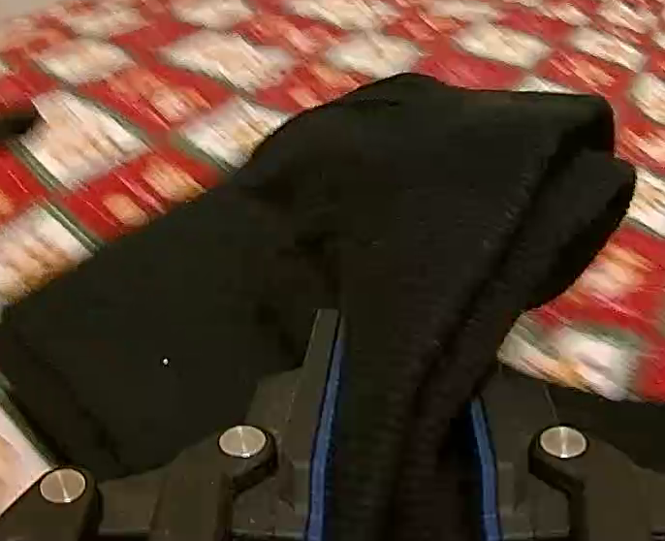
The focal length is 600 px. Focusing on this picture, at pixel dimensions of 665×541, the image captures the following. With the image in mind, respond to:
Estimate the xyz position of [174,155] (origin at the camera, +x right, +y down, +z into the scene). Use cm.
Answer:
(-11.7, -8.2, 42.6)

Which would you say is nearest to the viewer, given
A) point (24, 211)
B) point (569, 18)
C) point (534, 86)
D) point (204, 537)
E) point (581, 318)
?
point (204, 537)

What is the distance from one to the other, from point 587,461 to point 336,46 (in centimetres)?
56.8

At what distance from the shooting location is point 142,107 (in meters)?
0.484

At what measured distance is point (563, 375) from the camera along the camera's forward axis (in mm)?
261

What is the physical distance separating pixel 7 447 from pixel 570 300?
0.965ft

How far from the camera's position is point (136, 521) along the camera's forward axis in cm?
7.3

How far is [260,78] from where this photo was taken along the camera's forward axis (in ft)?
1.729

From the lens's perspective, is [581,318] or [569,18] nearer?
[581,318]

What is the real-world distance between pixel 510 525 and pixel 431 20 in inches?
25.56

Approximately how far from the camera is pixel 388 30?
2.010 feet

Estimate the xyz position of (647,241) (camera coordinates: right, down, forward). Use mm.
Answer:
(195, -13, 336)

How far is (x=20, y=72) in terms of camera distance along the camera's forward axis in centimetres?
54.4

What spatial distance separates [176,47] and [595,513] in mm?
619

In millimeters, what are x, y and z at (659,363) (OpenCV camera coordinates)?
(152, 49, 251)

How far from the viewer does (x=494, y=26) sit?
620mm

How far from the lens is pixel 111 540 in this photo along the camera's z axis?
7.2cm

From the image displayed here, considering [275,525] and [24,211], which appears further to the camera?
[24,211]

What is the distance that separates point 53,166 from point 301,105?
0.209m

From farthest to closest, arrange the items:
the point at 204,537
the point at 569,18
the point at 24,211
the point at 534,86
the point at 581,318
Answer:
the point at 569,18 → the point at 534,86 → the point at 24,211 → the point at 581,318 → the point at 204,537

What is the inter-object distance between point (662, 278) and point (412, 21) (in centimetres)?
44.4

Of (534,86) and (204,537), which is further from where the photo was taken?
(534,86)

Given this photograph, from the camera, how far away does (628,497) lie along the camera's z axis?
6.5 centimetres
